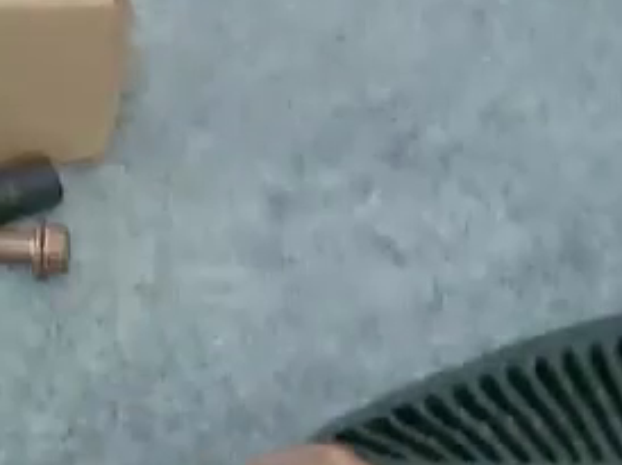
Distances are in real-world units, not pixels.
Compute the norm of the vector from point (584, 182) to point (144, 316). No need to be exact.
Answer: around 19 cm
the depth at point (144, 316)? No need to be exact.
Answer: around 32 cm
Camera-to-point (584, 182) range? No need to be exact.
Answer: around 41 cm
How far is point (230, 350) from me, looking through this camera? No need to be exact.
Answer: around 32 cm
